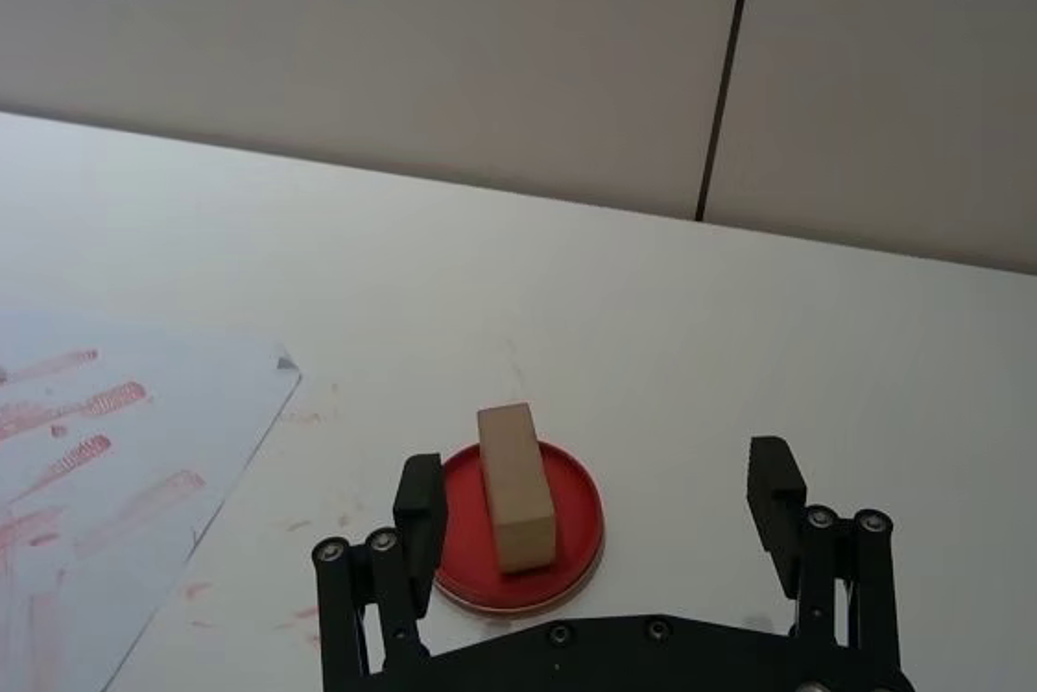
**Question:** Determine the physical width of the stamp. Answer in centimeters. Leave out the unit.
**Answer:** 1.9

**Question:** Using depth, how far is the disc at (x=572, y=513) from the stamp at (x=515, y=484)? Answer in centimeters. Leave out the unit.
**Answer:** 4.2

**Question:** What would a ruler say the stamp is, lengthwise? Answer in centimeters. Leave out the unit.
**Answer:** 5.3

